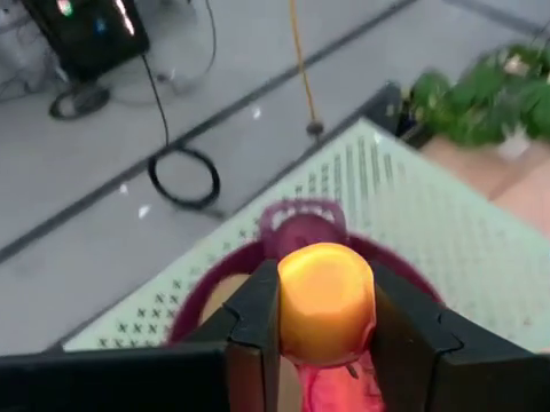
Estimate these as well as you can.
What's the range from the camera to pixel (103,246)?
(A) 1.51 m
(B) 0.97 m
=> (A)
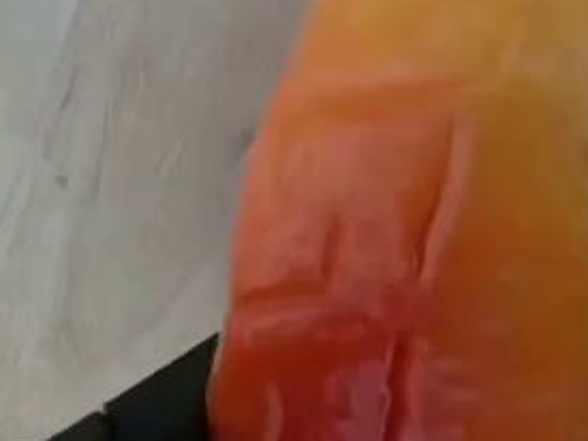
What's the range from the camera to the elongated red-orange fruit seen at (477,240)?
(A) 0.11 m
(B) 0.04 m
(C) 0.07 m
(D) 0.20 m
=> (C)
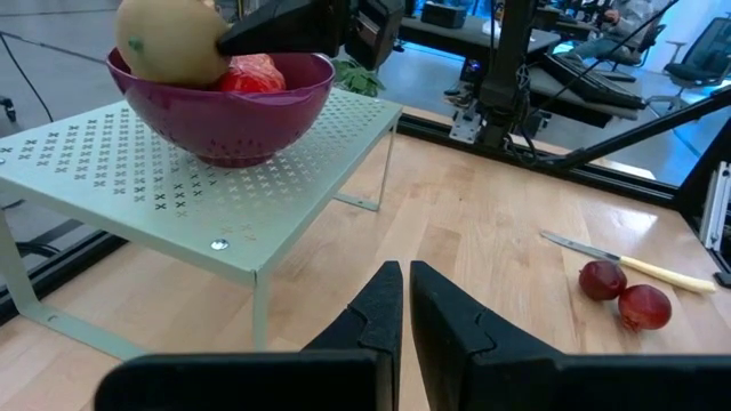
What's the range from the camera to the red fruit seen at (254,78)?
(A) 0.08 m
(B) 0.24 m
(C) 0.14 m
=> (B)
